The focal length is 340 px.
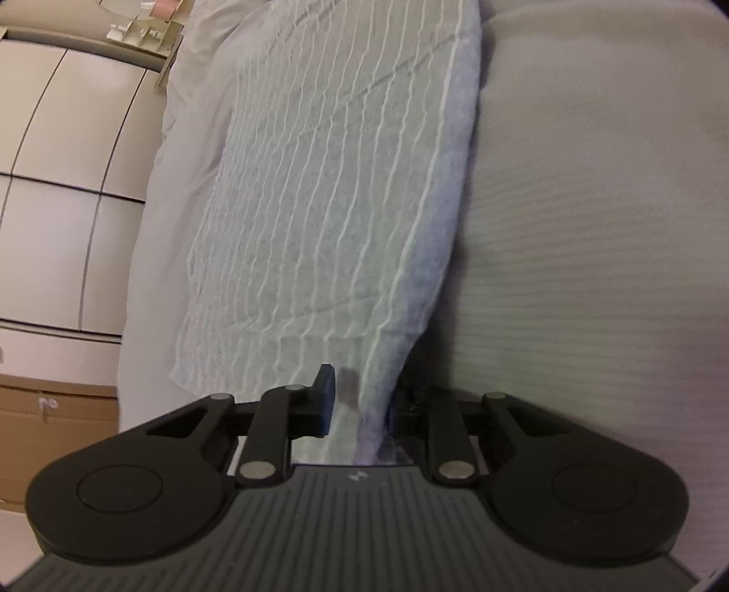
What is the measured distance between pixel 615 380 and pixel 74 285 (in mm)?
1990

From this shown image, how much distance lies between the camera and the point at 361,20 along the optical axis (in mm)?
176

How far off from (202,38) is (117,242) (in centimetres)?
138.0

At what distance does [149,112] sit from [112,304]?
1124 mm

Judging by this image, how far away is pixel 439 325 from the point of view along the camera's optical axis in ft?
0.38

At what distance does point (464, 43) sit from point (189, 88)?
79.7 cm

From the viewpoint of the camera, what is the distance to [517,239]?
94 millimetres

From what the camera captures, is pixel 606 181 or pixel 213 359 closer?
pixel 606 181

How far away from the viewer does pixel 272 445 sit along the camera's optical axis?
0.230ft

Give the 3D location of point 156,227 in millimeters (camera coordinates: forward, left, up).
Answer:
(594, 422, 139)

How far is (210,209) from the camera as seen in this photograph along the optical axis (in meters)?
0.32

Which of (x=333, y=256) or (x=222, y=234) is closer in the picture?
(x=333, y=256)

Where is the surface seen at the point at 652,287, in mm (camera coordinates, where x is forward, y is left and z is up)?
(62, -73, 2)

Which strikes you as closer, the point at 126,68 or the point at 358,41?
the point at 358,41

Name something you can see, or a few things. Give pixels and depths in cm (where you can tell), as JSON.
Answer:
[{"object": "cardboard box", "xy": [54, 428]}, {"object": "light bed sheet", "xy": [592, 227], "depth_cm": 7.6}]

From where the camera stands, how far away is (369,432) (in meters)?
0.12

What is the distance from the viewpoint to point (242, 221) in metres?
0.25

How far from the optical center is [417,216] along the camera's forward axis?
12.8cm
